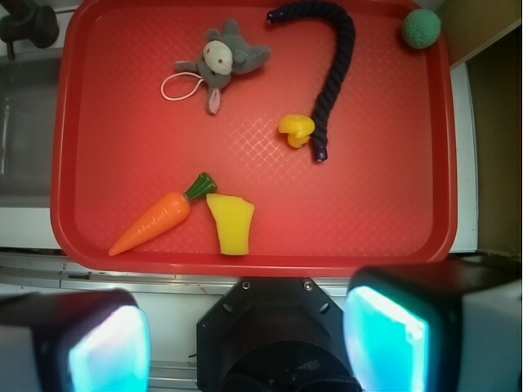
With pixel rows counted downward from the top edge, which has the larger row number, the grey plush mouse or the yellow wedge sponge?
the yellow wedge sponge

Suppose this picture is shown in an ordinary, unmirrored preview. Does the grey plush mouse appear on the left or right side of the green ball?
left

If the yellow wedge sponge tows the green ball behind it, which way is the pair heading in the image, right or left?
left

